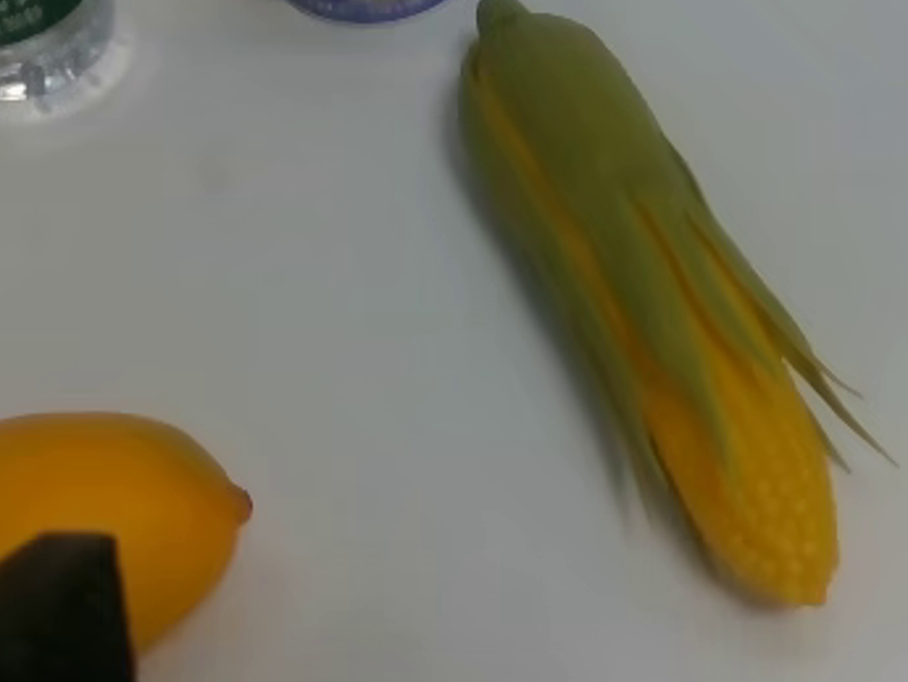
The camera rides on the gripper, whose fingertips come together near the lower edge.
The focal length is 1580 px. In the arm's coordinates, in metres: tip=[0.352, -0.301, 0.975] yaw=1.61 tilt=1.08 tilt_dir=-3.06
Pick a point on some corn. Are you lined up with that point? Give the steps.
Corn: pixel (646, 298)
Going straight down, the gripper lands: below the picture
Gap right in the picture ≈ -0.024 m
Gap up in the picture ≈ 0.191 m
Picture right, in the arm's axes = (cos(yaw), sin(yaw)) = (cos(1.61), sin(1.61)) = (-0.039, 0.999)
Picture up, in the arm's axes = (-sin(yaw), cos(yaw)) = (-0.999, -0.039)
Move = gap right · picture right + gap up · picture up = -0.024 · (-0.039, 0.999) + 0.191 · (-0.999, -0.039) = (-0.190, -0.031) m
Target = tip + move = (0.352, -0.301) + (-0.190, -0.031) = (0.162, -0.332) m
Length of the move = √((-0.190)² + (-0.031)²) = 0.193 m
Lined up (within 0.02 m)? 0.193 ≥ 0.02, so no
